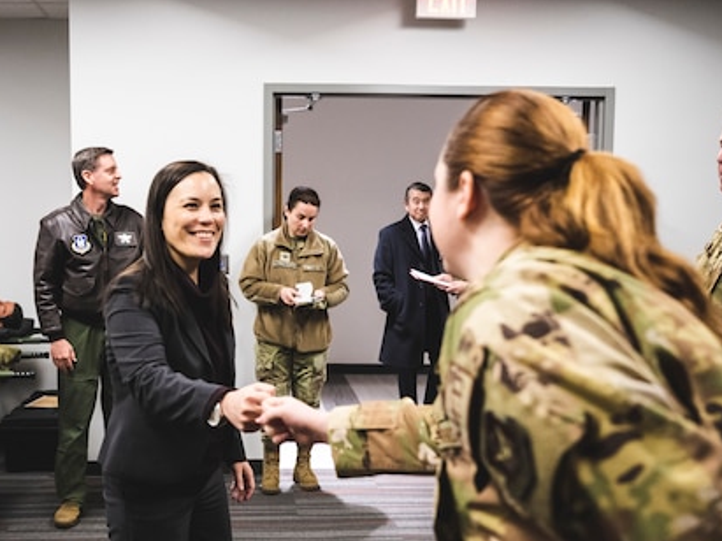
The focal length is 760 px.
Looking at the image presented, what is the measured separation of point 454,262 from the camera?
102cm

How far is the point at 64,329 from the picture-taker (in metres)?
3.43

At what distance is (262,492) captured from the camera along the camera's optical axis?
3817mm

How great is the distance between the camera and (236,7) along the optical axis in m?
4.13

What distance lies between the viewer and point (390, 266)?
4.47 meters

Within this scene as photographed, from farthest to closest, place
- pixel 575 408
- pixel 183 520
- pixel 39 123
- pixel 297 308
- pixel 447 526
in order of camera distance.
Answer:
pixel 39 123 → pixel 297 308 → pixel 183 520 → pixel 447 526 → pixel 575 408

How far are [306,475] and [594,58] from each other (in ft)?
8.97

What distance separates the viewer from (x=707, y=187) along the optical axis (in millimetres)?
4481

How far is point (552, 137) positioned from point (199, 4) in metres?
3.60

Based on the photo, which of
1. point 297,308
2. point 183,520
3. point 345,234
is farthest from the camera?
point 345,234

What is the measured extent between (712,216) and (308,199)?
2278mm

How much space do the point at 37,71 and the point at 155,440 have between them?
4.06 m

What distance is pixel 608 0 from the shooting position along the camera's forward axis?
440 cm

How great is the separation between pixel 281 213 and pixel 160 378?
2967 mm

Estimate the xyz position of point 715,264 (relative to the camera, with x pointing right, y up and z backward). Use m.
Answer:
(1.04, 0.01, -2.39)

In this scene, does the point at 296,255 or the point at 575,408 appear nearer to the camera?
the point at 575,408

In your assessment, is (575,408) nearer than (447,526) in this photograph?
Yes

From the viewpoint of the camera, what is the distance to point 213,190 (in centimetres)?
165

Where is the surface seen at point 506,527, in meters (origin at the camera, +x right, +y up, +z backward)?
(0.15, -0.27, -0.81)

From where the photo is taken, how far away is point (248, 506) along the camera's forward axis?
360 centimetres

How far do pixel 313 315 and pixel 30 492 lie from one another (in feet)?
5.63

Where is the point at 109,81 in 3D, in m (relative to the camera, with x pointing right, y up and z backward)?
(-1.35, 1.02, -4.04)
